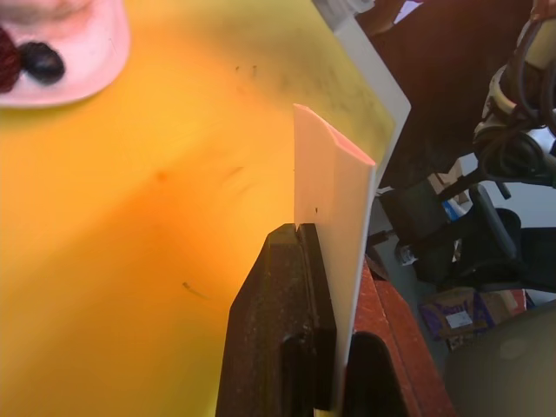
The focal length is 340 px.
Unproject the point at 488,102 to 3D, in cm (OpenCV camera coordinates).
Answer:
(20.6, -10.4, 33.2)

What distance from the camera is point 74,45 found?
0.428ft

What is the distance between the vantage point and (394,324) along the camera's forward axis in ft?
0.202

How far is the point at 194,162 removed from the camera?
167 mm

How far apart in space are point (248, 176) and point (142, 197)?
68 mm

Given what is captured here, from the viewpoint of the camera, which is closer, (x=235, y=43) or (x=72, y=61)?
(x=72, y=61)

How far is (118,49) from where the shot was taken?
150 mm

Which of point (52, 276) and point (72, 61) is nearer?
point (52, 276)

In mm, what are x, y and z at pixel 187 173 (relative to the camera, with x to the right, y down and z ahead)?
(-42, -16, 160)

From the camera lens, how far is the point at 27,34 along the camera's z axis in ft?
0.374

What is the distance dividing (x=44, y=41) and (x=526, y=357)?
11.56 inches

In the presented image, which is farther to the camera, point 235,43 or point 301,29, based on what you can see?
point 301,29

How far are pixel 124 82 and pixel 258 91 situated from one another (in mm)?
102

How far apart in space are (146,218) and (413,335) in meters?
0.108

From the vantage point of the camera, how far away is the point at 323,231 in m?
0.070

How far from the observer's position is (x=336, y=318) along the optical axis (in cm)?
5.9

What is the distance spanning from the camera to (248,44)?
10.10 inches

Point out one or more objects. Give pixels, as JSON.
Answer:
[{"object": "matchbox", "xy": [334, 208]}]
